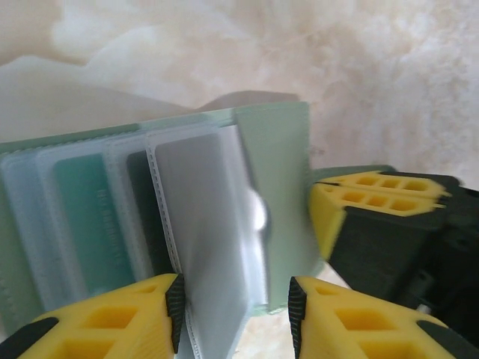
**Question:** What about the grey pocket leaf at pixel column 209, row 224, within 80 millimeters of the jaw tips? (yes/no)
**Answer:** yes

